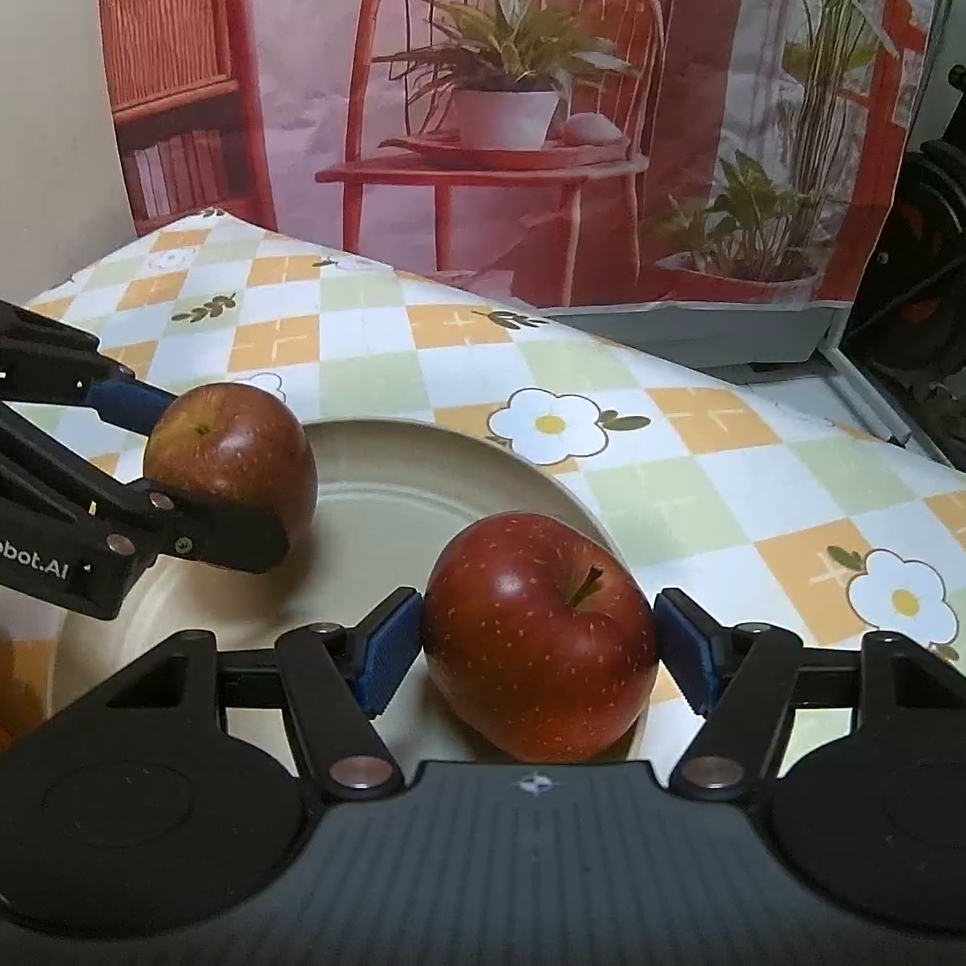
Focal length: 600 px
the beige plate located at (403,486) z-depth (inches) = 9.1
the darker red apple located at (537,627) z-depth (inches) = 4.6
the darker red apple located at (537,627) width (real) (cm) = 5.8
